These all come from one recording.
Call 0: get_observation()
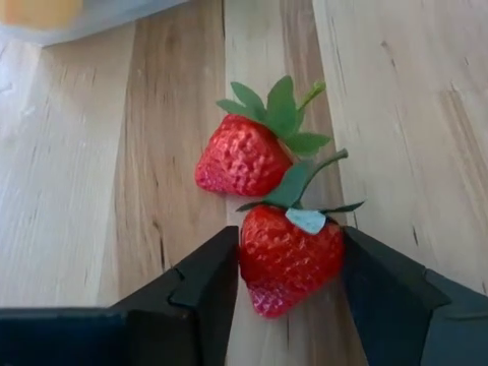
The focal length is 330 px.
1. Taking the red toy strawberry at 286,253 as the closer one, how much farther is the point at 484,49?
5.6cm
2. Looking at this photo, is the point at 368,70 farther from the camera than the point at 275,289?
Yep
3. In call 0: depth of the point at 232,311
9.2cm
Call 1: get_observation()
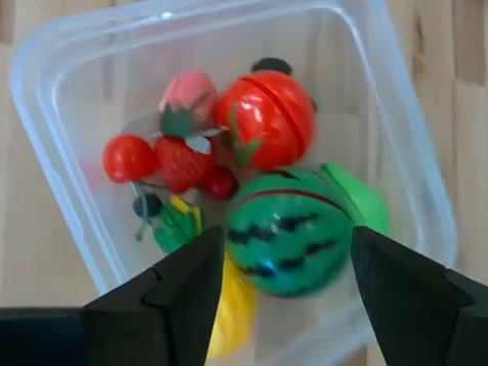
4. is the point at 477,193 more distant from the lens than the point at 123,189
Yep
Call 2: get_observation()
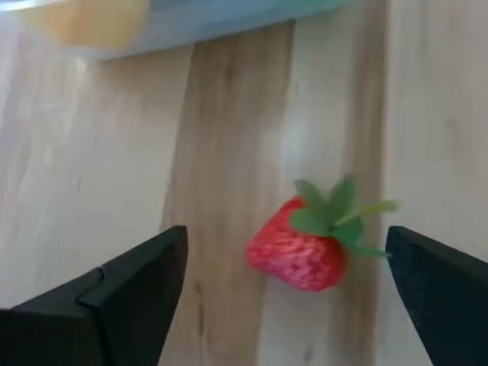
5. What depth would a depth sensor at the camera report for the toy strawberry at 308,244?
10.7cm
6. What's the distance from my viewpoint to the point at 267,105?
14.3cm
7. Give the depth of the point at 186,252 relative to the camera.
10.7cm
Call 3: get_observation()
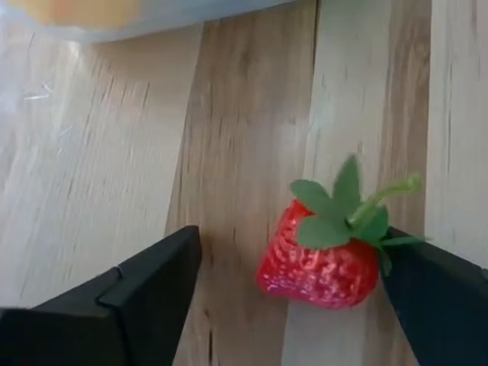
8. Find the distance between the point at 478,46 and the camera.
12.0cm
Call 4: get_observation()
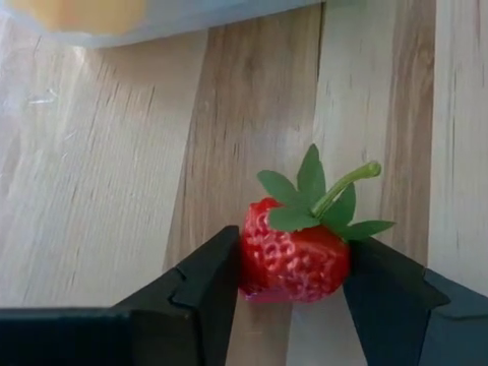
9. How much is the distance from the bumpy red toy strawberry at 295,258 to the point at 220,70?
7.4cm
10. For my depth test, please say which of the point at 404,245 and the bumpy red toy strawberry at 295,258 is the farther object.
The point at 404,245
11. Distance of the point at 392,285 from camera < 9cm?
Yep
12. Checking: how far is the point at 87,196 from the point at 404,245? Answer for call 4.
10.7cm
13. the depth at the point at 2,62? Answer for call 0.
16.2cm
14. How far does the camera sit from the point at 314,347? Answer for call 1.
22.0cm
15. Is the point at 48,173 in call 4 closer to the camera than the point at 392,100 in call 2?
Yep
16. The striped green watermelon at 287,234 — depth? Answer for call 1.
15.0cm
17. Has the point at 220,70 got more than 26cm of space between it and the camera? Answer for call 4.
Nope
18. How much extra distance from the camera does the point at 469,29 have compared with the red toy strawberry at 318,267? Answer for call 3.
3.7cm
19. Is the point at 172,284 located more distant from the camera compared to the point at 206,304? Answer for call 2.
Nope
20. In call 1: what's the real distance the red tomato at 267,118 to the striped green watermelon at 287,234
5.8cm
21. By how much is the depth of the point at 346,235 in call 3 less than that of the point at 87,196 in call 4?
2.8cm
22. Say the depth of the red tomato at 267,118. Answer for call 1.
16.4cm
